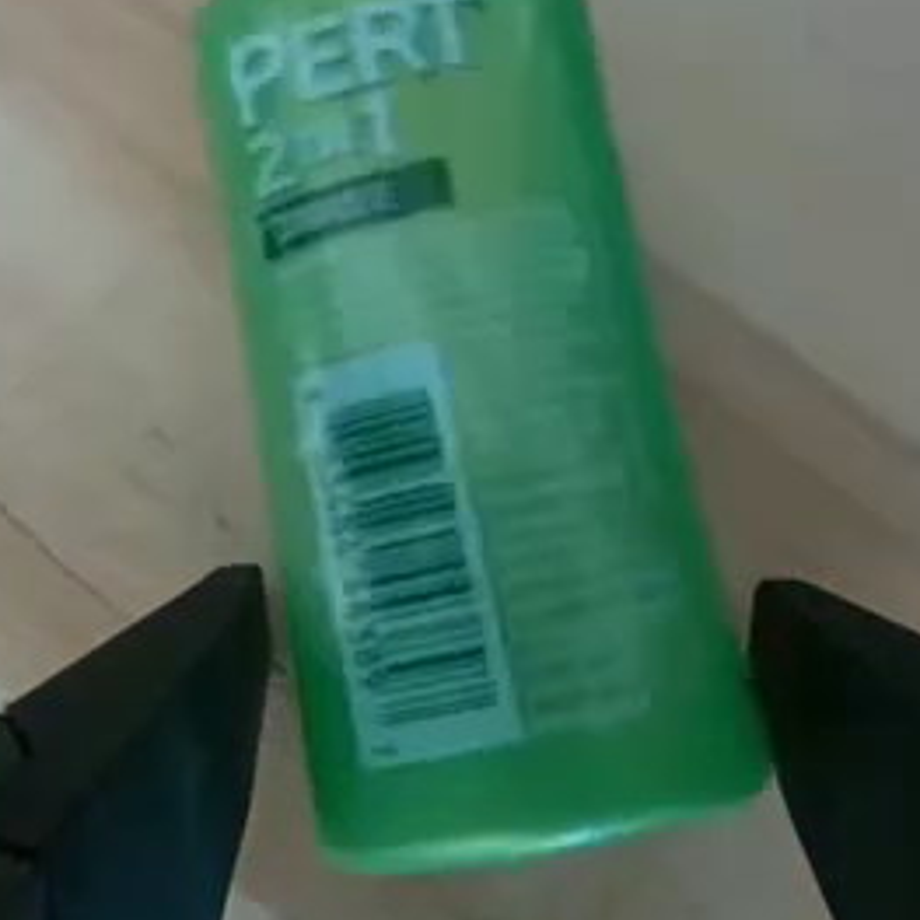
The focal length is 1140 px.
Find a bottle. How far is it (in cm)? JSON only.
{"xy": [526, 704], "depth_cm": 8.2}
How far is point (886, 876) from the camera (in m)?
0.08
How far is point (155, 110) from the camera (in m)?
0.12
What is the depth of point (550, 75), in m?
0.09
